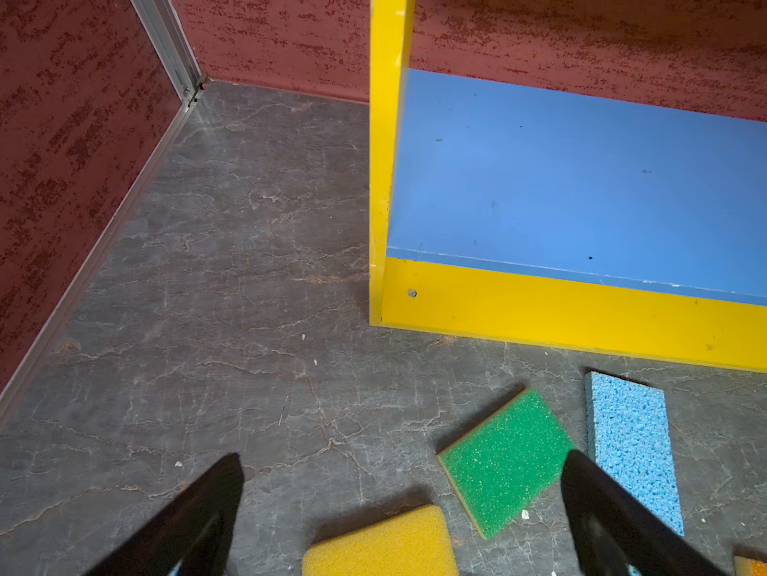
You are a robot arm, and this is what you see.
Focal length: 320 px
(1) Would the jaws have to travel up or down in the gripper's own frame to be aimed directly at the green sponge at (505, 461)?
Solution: down
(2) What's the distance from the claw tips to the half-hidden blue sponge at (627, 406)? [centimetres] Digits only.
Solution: 32.9
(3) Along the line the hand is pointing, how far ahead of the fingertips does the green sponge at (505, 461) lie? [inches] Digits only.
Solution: 5.1
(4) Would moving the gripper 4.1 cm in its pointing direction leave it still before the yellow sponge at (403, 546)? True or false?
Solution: true
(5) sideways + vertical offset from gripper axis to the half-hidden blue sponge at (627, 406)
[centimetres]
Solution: 22.9 right, 15.9 down
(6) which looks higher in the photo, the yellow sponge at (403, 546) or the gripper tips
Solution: the gripper tips
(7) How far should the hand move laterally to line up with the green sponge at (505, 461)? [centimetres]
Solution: 9.5 right
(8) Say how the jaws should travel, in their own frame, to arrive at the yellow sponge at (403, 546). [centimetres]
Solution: 0.3 right, 19.2 down, 7.7 forward
